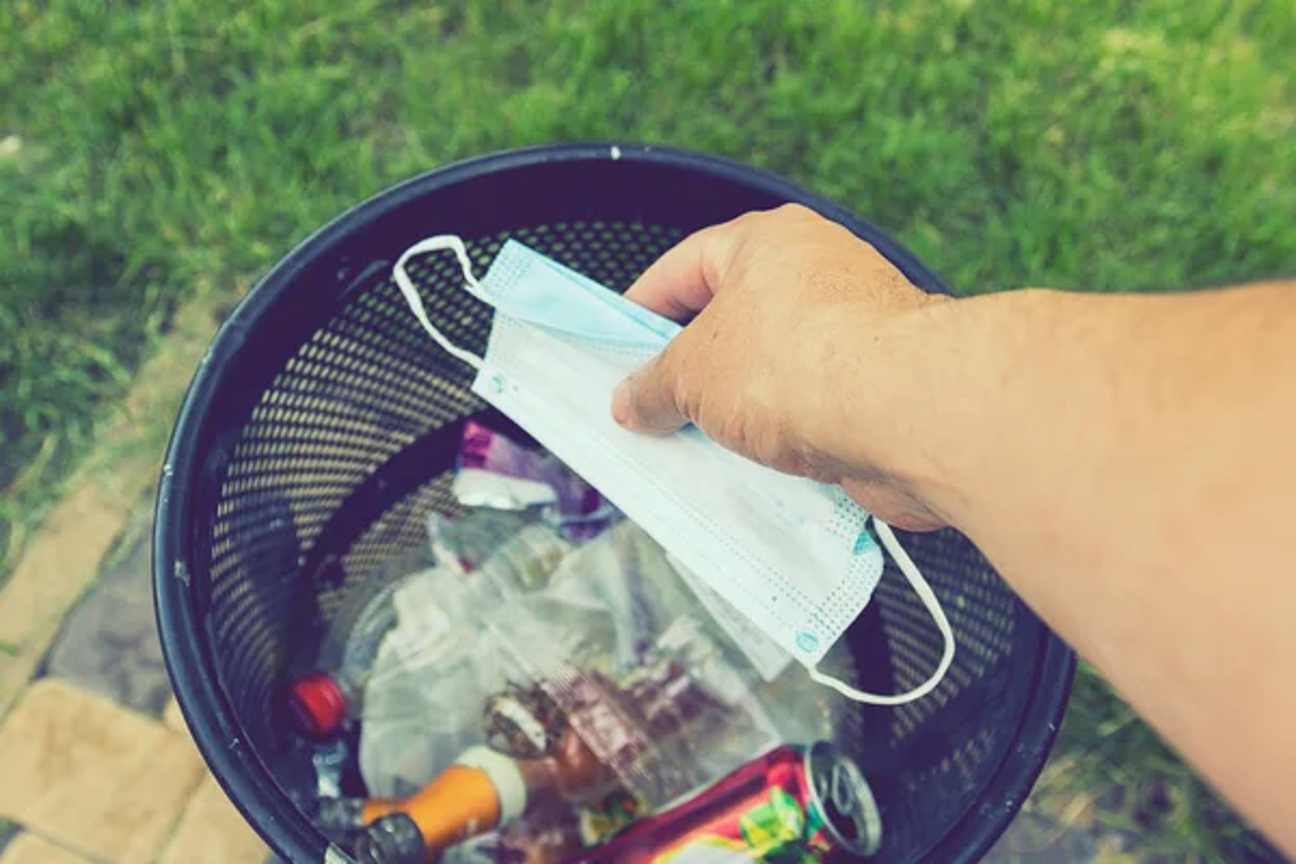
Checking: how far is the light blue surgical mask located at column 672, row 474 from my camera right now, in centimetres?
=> 56.8 centimetres
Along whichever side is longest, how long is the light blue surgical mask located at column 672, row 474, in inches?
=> 9.1 inches
